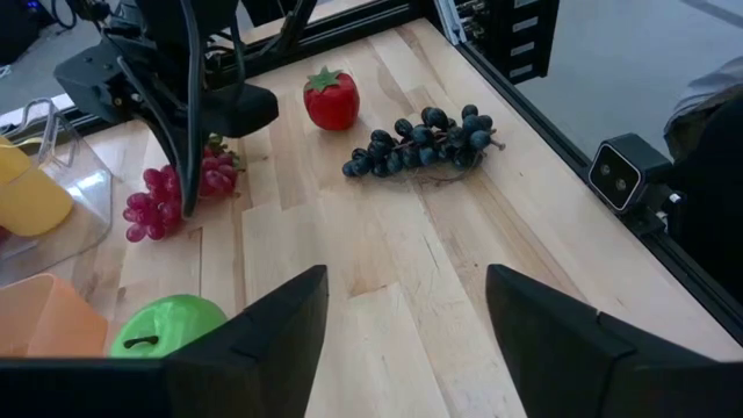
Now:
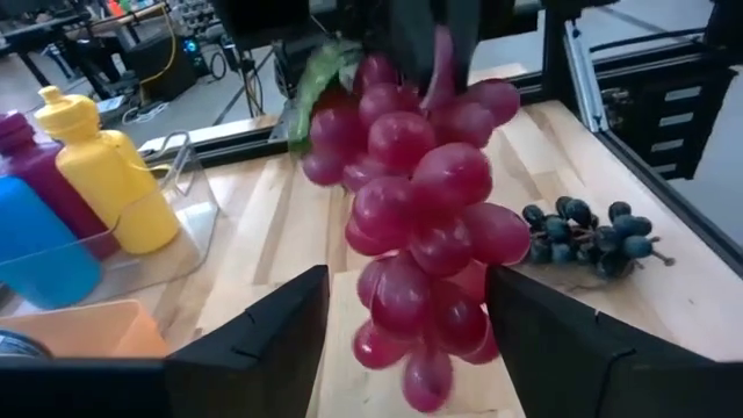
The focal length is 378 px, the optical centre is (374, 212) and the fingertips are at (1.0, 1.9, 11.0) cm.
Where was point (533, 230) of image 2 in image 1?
[405, 141]
